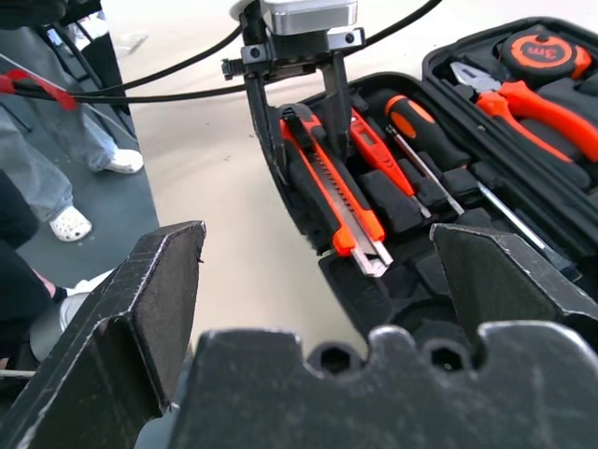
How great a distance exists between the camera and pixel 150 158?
0.33 meters

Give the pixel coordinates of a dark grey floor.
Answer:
[56, 272]

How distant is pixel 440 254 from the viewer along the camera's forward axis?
0.10 m

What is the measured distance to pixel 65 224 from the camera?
1270 mm

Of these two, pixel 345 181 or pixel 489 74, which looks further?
pixel 489 74

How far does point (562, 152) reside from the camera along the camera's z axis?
0.25m

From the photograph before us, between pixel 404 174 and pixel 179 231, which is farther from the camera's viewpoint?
pixel 404 174

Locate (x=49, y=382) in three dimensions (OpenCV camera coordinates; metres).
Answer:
(-0.034, 0.022, 0.051)

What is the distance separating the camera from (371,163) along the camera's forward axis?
0.27m

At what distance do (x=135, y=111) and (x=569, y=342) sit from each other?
0.40m

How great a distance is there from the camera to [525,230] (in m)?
0.22

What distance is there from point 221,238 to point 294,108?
10.9 centimetres

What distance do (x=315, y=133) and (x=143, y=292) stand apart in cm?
21.0

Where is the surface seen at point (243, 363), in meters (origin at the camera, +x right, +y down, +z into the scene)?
(-0.007, 0.018, 0.048)

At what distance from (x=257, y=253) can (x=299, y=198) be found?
4.8cm

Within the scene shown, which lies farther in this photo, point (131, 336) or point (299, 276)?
point (299, 276)

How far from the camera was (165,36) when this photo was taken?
0.46 m

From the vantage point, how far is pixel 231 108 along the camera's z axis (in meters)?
0.35
